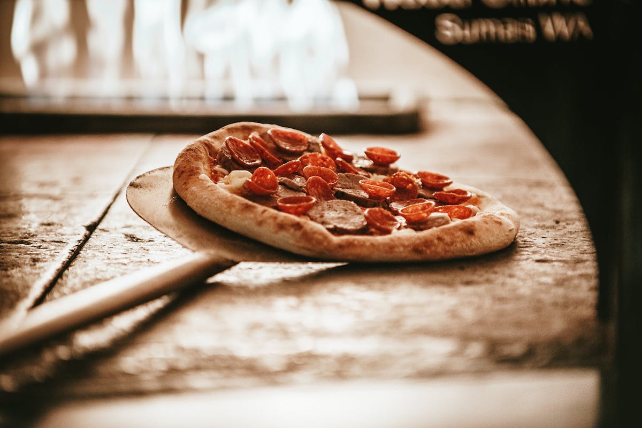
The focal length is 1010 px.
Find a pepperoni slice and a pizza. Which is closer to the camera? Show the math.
Pepperoni slice: at (289, 140), depth ≈ 90.6 cm
Pizza: at (334, 199), depth ≈ 80.9 cm
Comparison: 80.9 < 90.6
Answer: pizza
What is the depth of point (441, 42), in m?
0.587
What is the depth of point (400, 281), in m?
0.708
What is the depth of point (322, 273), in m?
0.716
